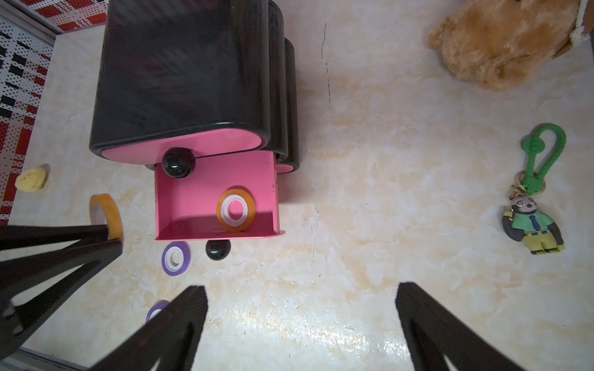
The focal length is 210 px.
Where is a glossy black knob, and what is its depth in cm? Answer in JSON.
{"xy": [178, 164], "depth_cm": 21.2}
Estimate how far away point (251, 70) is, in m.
0.199
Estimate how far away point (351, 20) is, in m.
0.371
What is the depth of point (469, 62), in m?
0.257
